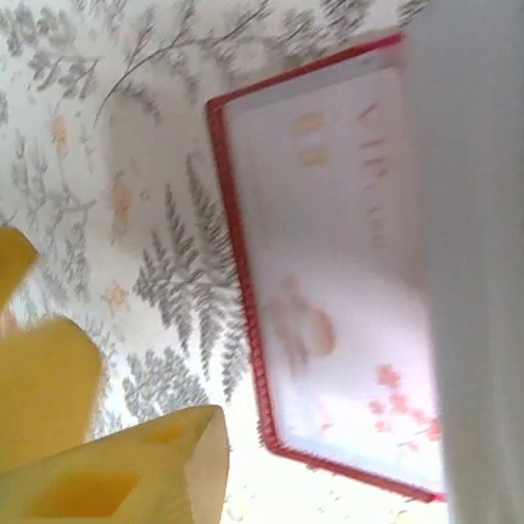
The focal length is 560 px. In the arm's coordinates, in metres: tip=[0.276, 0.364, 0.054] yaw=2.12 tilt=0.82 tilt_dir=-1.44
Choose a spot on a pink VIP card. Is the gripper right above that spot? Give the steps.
Pink VIP card: pixel (310, 147)
Where the gripper would land: (438, 375)
Error right in the image: about -0.036 m
Error up in the image: about 0.046 m
Image right, in the arm's axes = (cos(yaw), sin(yaw)) = (cos(2.12), sin(2.12)) = (-0.522, 0.853)
Image up, in the arm's axes = (-sin(yaw), cos(yaw)) = (-0.853, -0.522)
Move = error right * image right + error up * image up = -0.036 * (-0.522, 0.853) + 0.046 * (-0.853, -0.522) = (-0.020, -0.055) m
New position = tip + move = (0.276, 0.364) + (-0.020, -0.055) = (0.256, 0.309) m
Distance to move = sqrt((-0.020)^2 + (-0.055)^2) = 0.059 m
Lined up (within 0.02 m)? 0.059 >= 0.02, so no
